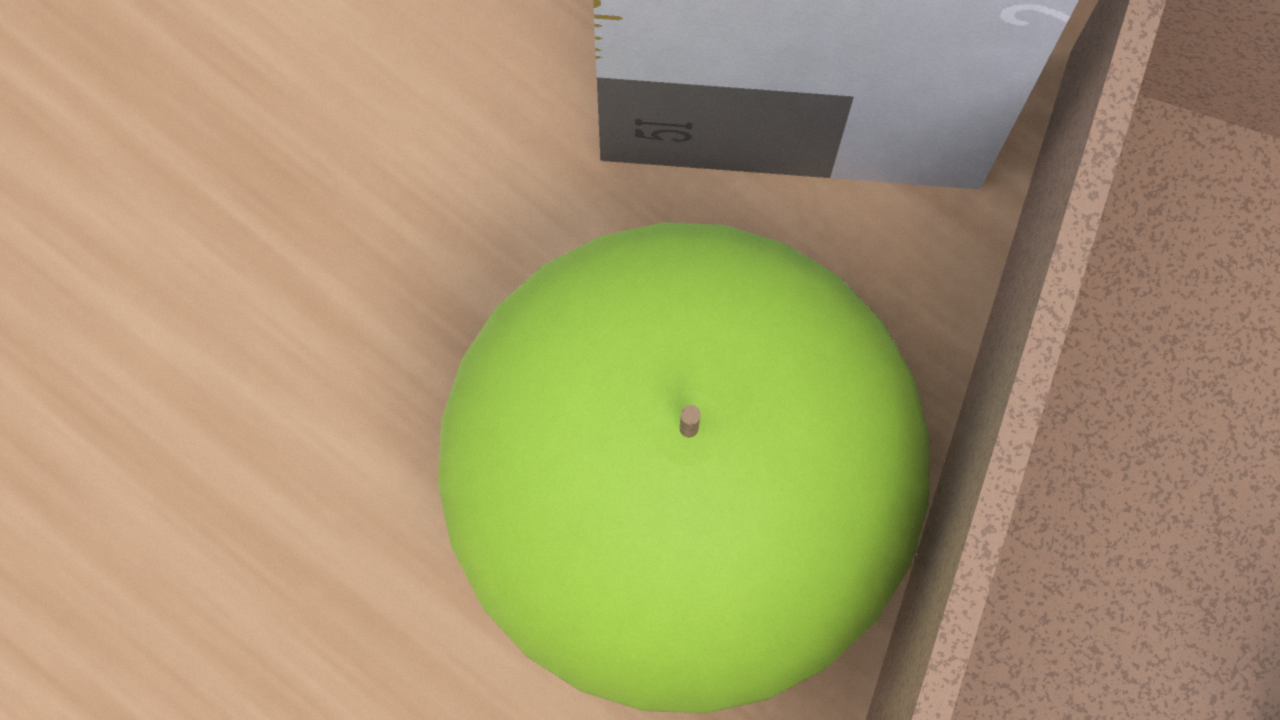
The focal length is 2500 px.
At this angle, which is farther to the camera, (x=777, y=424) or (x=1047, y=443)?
(x=1047, y=443)

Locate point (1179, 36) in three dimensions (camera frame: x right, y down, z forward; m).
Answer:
(0.079, -0.048, 0.367)

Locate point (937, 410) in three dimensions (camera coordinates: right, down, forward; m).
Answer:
(0.046, 0.008, 0.388)

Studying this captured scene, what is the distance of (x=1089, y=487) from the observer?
383 millimetres

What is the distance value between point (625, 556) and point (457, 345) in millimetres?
77

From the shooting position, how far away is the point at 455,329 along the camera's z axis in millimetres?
391

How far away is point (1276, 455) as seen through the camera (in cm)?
38.4

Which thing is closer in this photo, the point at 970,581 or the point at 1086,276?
the point at 970,581

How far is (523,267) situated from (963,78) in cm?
8.5

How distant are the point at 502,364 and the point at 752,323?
3.4cm

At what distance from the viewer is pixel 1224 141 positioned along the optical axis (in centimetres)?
39.4

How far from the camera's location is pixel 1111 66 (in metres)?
0.321

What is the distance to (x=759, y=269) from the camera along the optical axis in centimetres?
33.6

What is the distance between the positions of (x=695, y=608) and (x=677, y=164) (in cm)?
9.4

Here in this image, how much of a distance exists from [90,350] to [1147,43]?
170 mm

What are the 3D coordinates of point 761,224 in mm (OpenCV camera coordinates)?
(19, -21, 394)

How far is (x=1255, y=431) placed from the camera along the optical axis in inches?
15.15

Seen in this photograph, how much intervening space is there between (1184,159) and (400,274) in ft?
0.409

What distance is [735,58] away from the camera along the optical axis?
340mm

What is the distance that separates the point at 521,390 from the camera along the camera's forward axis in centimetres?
33.0

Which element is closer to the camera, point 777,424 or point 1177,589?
point 777,424
